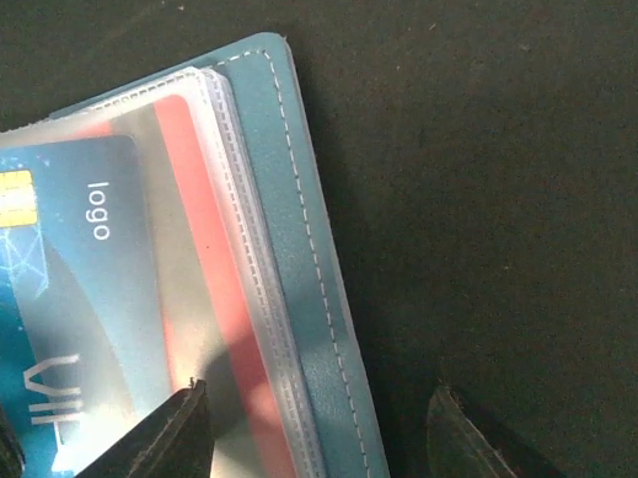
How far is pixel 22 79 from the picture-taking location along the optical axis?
0.375 feet

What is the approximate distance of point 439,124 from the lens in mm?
95

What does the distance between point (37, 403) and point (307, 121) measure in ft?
0.266

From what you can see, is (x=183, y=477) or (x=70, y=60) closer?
(x=183, y=477)

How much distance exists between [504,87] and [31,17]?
0.358 ft

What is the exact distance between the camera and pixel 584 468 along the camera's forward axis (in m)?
0.092

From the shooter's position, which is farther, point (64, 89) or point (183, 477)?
point (64, 89)

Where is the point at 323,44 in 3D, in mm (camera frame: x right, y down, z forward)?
(1, -40, 99)

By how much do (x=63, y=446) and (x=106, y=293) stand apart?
1.31 inches

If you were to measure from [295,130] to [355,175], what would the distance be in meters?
0.015

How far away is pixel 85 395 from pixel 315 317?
2.00 inches

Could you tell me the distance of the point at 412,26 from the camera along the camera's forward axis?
9.5cm

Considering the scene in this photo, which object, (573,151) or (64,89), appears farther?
(64,89)

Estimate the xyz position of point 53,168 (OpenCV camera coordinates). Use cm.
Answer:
(-5.4, -1.4, 9.7)

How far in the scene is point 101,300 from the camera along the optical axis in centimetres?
9.7

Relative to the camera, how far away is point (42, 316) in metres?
0.098

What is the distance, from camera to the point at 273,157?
3.65 inches

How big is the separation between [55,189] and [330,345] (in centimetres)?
6.4

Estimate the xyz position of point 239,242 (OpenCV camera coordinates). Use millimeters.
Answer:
(-15, 1, 92)

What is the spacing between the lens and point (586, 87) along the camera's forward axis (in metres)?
0.089

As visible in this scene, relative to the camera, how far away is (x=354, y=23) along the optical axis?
0.320 ft
